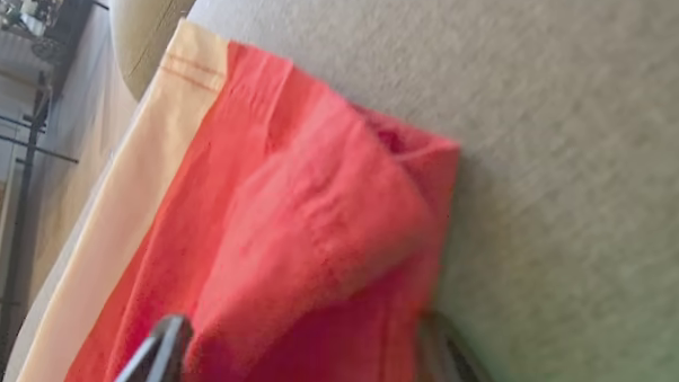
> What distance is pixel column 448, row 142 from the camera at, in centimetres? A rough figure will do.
about 11 centimetres
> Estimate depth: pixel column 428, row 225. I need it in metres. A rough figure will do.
about 0.10 metres
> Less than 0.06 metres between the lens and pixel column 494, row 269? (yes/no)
no
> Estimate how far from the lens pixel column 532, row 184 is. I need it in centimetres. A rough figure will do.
about 10 centimetres
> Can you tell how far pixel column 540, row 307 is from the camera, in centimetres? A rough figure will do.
about 9 centimetres
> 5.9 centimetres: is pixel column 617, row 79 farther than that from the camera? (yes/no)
yes
